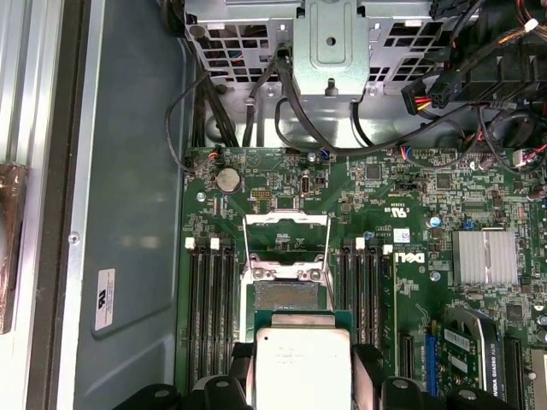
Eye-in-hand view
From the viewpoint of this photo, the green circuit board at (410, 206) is 11.1 in away.
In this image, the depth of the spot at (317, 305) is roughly 10.8 in.
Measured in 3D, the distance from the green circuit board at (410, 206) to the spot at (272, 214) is 4.6 in.
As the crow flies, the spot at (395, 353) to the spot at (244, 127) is 9.1 in.
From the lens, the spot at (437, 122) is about 10.6 in away.
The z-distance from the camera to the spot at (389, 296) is 10.3 in.
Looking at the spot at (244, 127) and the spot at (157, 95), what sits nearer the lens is the spot at (157, 95).
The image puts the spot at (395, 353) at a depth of 10.4 in.
